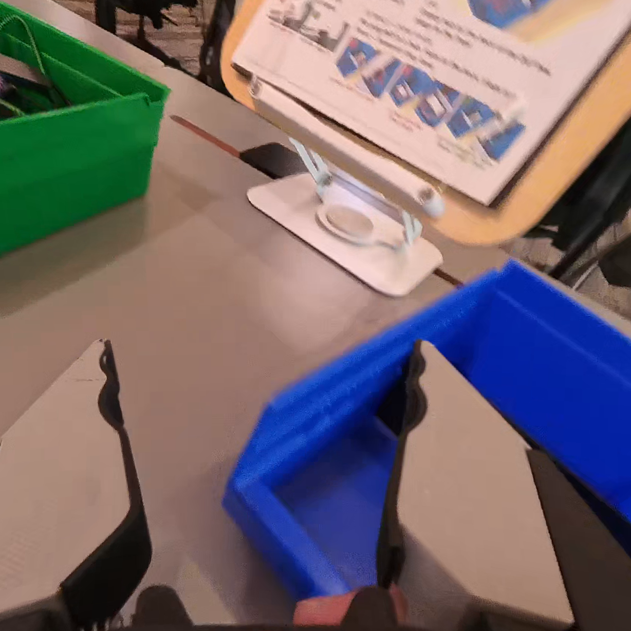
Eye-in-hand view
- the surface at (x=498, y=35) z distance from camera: 14.7in
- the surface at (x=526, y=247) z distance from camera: 116.6in
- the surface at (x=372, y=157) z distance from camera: 14.9in
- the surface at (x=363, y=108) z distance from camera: 15.7in
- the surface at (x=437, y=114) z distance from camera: 15.0in
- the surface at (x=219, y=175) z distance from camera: 21.2in
